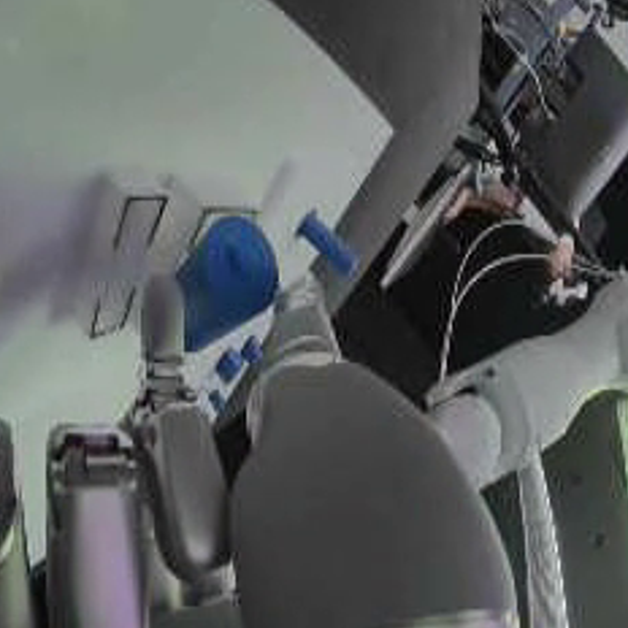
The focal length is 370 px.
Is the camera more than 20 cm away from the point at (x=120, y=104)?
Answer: No
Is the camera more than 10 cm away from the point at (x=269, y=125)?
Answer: Yes
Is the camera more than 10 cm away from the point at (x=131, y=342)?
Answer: Yes
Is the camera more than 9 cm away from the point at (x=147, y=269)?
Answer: Yes
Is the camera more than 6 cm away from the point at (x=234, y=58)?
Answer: Yes
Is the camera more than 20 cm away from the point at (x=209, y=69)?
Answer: No
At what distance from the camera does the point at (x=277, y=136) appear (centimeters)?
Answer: The estimated depth of the point at (x=277, y=136) from the camera is 17.7 cm.
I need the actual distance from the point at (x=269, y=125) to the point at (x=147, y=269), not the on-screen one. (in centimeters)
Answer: The point at (x=147, y=269) lies at a distance from the point at (x=269, y=125) of about 8.0 cm.
